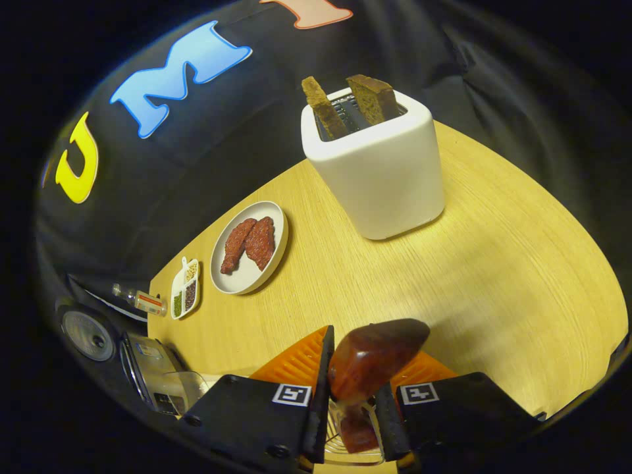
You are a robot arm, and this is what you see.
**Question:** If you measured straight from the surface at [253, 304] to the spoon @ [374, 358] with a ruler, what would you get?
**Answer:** 0.309m

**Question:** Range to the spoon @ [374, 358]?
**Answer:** 0.059m

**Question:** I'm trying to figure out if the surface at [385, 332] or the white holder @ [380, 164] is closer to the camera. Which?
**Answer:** the surface at [385, 332]

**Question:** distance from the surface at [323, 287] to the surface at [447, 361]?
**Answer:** 0.187m

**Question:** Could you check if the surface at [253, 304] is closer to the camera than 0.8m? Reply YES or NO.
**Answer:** YES

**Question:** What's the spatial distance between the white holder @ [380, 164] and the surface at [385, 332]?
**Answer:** 0.149m

